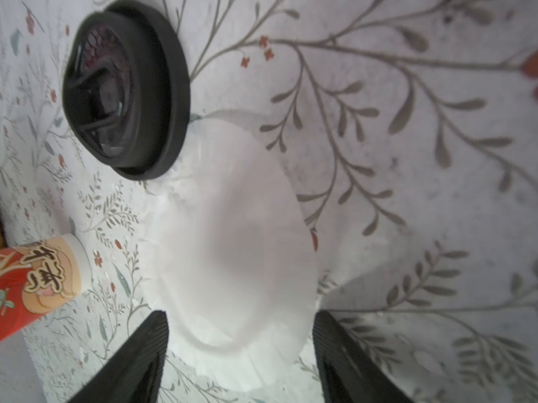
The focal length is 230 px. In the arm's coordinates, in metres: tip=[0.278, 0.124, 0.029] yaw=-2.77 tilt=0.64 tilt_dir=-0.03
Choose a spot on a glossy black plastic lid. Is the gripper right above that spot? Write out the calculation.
Glossy black plastic lid: pixel (125, 88)
Spot straight below the gripper: (257, 307)
Error right in the image ≈ -0.070 m
Error up in the image ≈ 0.095 m
Image right, in the arm's axes = (cos(yaw), sin(yaw)) = (cos(-2.77), sin(-2.77)) = (-0.932, -0.363)
Image up, in the arm's axes = (-sin(yaw), cos(yaw)) = (0.363, -0.932)
Move = error right * image right + error up * image up = -0.070 * (-0.932, -0.363) + 0.095 * (0.363, -0.932) = (0.100, -0.063) m
New position = tip + move = (0.278, 0.124) + (0.100, -0.063) = (0.378, 0.061) m
Length of the move = sqrt(0.100^2 + (-0.063)^2) = 0.118 m
Lined up (within 0.02 m)? 0.118 >= 0.02, so no
